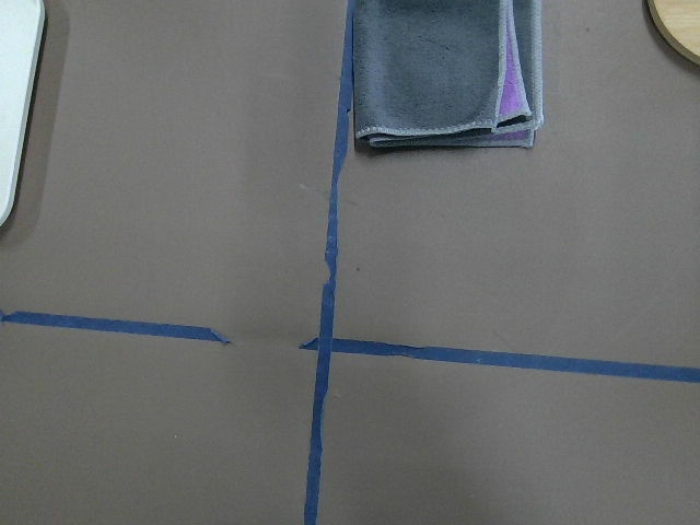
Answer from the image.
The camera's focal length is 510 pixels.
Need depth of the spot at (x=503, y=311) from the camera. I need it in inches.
14.3 in from the camera.
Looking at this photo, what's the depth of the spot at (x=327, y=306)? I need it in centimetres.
Looks like 38.0 cm.
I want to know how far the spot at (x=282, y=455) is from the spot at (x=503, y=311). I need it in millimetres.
My estimate is 195 mm.
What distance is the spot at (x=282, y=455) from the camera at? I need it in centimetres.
Approximately 37.7 cm.
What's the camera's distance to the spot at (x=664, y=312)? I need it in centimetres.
35.1 cm, roughly.
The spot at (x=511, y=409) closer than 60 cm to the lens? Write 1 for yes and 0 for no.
1
